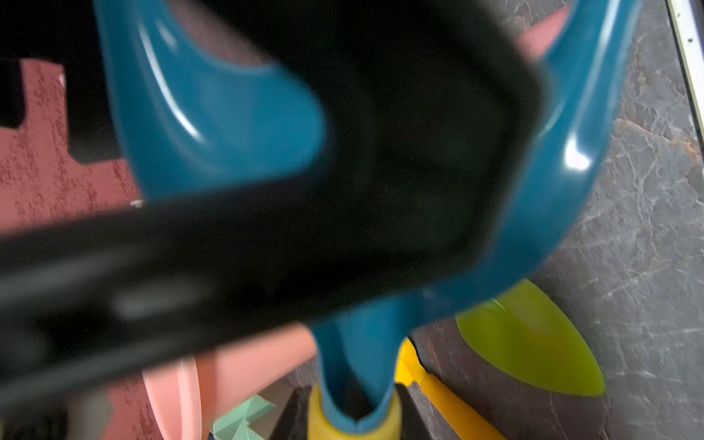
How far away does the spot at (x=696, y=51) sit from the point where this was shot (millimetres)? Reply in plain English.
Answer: Around 154 millimeters.
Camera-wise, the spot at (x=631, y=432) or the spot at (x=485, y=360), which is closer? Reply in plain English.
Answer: The spot at (x=631, y=432) sits closer.
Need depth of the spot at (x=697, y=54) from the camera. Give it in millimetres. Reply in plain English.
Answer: Estimated at 154 millimeters.
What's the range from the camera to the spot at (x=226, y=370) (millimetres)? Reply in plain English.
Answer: I'd say 265 millimeters.
